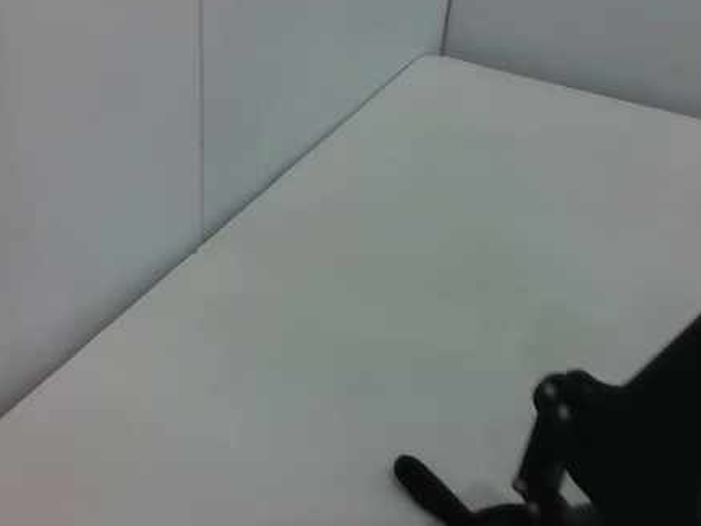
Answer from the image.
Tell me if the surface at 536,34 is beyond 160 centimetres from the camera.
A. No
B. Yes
A
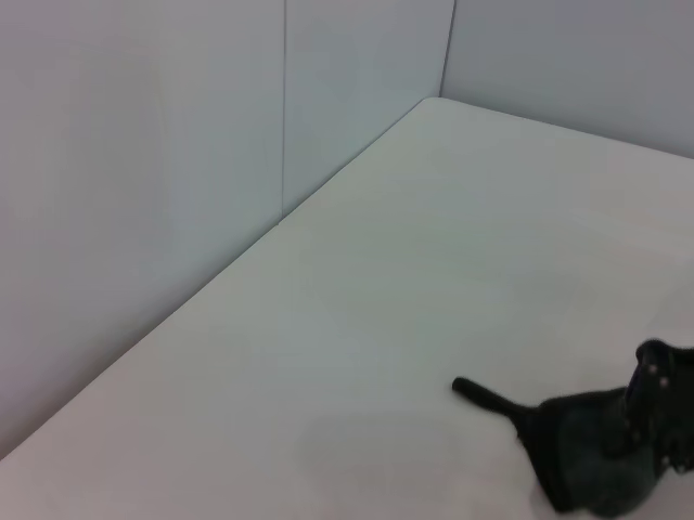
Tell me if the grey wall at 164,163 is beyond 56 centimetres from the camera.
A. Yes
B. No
B
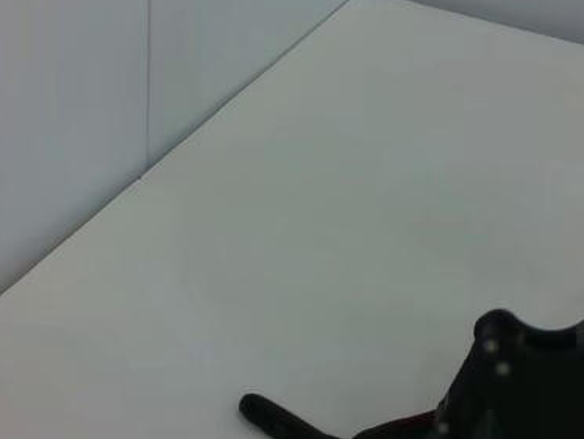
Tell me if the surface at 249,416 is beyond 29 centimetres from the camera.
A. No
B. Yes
B
